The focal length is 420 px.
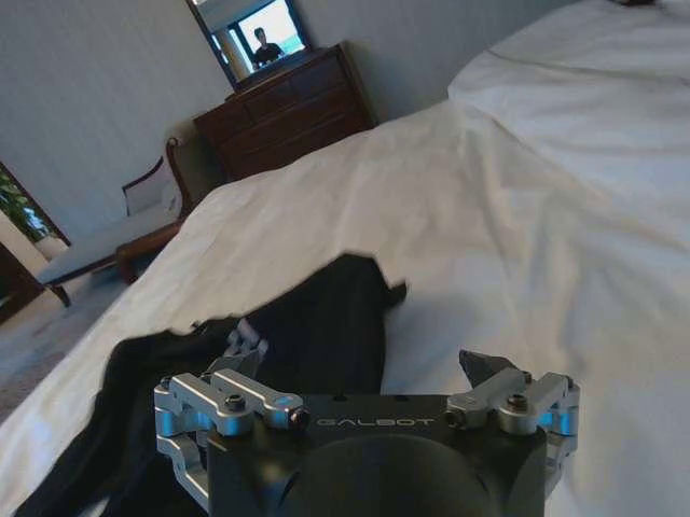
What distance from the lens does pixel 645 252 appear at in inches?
16.45

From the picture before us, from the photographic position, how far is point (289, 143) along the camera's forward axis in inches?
118.91

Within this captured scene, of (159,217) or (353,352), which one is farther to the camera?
(159,217)

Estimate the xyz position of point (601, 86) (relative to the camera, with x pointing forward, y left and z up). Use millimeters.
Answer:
(633, -391, 264)

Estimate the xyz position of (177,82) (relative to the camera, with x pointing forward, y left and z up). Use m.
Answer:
(3.340, 1.311, 1.427)

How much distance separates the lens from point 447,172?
0.805 metres

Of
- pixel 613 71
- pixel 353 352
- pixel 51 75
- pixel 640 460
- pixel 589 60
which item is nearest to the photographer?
pixel 640 460

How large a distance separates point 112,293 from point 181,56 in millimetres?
1970

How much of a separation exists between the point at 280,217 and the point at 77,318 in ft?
10.091

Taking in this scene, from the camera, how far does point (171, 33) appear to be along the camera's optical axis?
10.344ft

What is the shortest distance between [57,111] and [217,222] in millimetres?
3295

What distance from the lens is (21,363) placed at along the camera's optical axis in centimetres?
299.3

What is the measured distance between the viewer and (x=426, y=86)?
3.189 m

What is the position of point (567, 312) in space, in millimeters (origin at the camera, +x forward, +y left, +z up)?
(411, -220, -51)

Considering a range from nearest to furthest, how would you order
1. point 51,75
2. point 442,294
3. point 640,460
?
point 640,460, point 442,294, point 51,75

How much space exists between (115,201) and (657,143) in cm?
431.4

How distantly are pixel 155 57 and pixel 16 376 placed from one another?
8.271 ft

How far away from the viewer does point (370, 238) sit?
71.3 cm

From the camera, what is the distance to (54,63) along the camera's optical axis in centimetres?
335.0

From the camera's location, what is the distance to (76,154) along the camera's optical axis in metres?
3.749

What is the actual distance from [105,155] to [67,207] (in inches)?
29.92

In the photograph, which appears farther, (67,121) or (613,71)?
(67,121)

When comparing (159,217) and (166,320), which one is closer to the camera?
(166,320)
